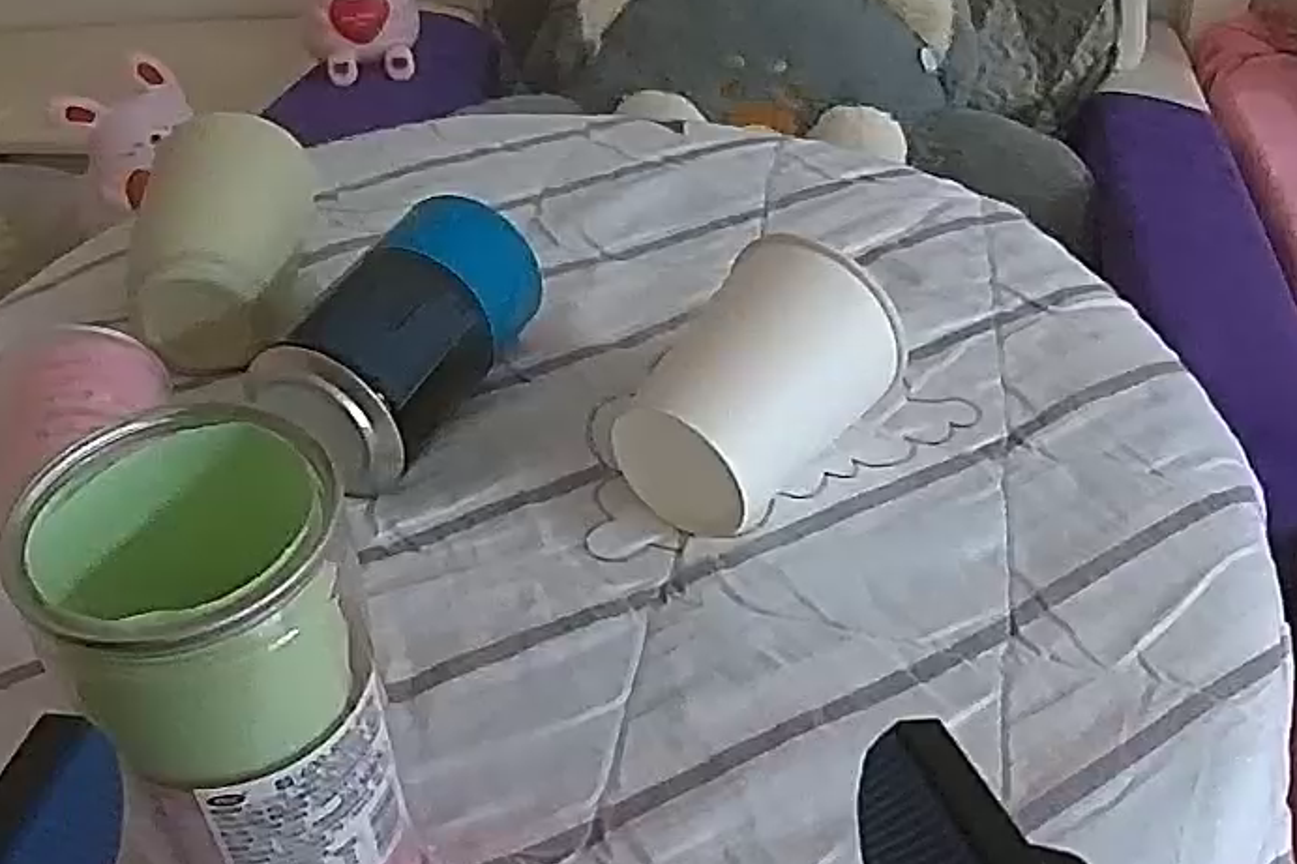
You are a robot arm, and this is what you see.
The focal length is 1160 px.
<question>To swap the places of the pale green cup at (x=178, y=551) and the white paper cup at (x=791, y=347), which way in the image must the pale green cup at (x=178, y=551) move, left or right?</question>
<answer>right</answer>
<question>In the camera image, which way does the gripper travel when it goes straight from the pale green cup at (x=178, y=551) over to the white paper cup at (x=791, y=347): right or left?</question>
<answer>right</answer>
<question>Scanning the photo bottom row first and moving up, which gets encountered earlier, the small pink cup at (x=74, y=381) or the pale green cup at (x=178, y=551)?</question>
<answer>the pale green cup</answer>
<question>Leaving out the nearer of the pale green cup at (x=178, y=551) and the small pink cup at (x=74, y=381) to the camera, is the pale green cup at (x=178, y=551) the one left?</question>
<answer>no</answer>
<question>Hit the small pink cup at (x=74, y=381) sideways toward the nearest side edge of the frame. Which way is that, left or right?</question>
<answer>left</answer>
